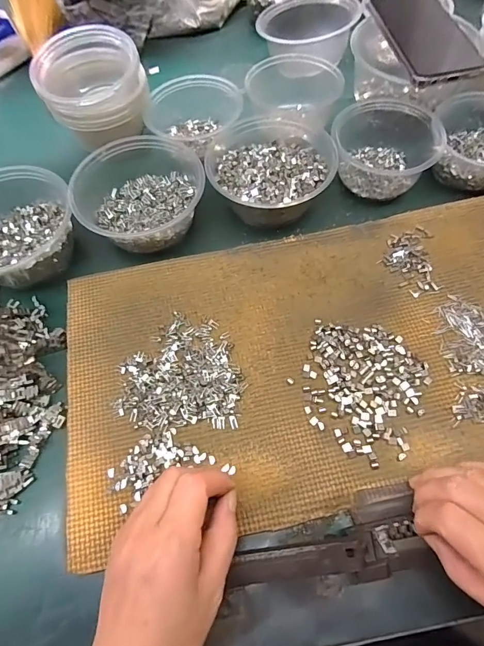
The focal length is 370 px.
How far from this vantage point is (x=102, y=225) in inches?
15.78

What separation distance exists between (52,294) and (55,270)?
0.03 m

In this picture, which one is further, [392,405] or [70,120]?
[70,120]

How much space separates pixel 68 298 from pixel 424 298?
0.35m

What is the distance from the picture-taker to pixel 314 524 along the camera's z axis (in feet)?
0.95

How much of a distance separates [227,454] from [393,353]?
0.17 m

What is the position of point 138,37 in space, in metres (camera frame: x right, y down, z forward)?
(-0.158, -0.432, 0.569)

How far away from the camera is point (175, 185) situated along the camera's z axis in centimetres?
41.6

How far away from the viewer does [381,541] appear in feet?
0.87

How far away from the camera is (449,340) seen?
342mm

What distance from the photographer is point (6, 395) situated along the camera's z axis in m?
0.32

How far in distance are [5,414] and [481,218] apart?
502 mm

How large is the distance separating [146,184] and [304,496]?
1.178ft

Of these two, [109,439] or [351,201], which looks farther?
[351,201]

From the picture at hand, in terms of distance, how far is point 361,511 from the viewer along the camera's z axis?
283 millimetres

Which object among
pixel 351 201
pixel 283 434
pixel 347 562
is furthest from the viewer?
pixel 351 201

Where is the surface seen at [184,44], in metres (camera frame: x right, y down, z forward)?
(-0.092, -0.448, 0.603)

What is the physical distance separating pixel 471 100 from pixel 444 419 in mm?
374

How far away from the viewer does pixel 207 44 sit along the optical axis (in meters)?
0.61

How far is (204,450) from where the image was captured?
0.31 metres

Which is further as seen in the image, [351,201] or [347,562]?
[351,201]

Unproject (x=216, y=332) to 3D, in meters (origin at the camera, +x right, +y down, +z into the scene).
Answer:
(-0.024, 0.009, 0.358)

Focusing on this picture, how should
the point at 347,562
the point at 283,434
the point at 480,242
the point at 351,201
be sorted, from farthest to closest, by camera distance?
the point at 351,201 > the point at 480,242 > the point at 283,434 > the point at 347,562
